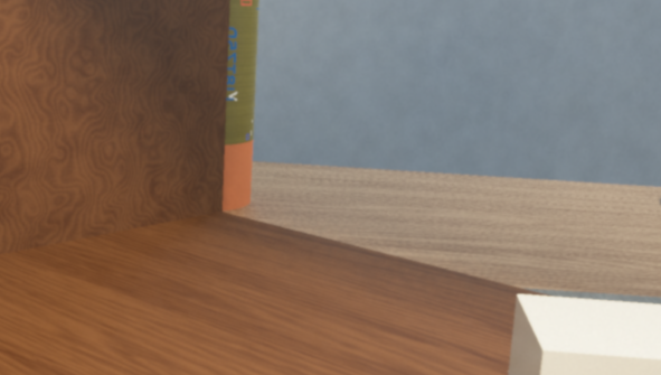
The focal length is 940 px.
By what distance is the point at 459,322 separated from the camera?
1.186 feet

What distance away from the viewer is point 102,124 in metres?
0.447

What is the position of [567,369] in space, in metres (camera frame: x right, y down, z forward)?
(0.055, 0.042, 0.216)

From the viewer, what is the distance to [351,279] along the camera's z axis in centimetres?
41.0

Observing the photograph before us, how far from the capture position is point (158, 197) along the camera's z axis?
1.585 ft

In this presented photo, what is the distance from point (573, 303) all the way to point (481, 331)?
0.340ft

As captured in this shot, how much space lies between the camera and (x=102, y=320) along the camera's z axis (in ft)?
1.113

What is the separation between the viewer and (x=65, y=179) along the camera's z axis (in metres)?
0.435

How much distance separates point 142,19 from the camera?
456mm

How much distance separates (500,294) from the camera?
0.400 meters

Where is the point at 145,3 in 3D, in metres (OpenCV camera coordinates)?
(-0.090, -0.089, 0.456)

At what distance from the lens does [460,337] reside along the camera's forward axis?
1.133ft

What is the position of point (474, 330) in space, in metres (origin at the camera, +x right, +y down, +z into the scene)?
(0.055, 0.054, 0.354)
